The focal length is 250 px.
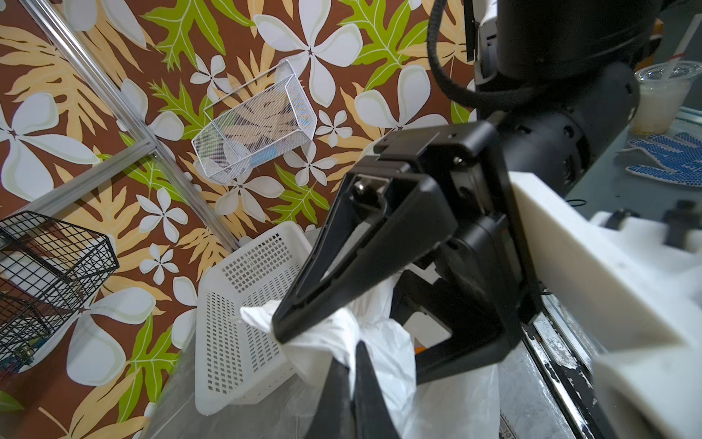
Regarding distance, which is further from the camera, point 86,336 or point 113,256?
point 86,336

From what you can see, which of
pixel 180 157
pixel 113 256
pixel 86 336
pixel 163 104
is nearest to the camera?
pixel 113 256

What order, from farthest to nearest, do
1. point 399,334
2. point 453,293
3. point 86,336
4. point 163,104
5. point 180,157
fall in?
point 180,157, point 163,104, point 86,336, point 453,293, point 399,334

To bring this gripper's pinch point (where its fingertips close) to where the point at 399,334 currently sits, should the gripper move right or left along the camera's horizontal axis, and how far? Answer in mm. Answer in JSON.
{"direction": "right", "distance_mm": 22}

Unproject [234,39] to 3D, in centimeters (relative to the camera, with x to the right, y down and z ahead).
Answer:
(-25.4, -36.9, 54.4)

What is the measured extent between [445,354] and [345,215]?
76 millimetres

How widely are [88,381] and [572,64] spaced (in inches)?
29.45

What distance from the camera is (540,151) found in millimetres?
110

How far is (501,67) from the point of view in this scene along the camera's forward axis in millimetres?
126

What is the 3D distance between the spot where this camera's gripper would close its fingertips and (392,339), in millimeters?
20

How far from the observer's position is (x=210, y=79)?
592mm

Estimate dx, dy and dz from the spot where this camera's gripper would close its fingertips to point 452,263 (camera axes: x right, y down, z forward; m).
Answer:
(0.047, -0.031, 0.015)

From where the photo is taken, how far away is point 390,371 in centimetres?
9.8

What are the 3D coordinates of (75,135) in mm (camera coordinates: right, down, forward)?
(-586, -162, 523)

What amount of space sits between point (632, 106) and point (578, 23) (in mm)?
66

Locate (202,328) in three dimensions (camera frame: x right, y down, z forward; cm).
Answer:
(-28.6, 20.3, 47.9)

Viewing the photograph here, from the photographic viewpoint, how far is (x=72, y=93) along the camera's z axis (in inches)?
21.23

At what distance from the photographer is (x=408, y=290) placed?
0.502ft

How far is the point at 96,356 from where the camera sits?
1.530 feet

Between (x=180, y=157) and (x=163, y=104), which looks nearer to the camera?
(x=163, y=104)

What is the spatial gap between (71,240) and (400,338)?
2.185 ft

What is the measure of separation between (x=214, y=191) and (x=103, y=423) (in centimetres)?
54.5

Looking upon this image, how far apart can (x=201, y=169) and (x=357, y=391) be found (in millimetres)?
830

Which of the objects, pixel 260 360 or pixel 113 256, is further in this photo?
pixel 260 360

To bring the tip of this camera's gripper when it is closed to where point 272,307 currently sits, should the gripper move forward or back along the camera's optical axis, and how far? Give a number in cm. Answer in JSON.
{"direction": "forward", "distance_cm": 2.2}

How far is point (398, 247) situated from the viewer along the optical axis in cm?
8.5

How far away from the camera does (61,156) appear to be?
19.35 inches
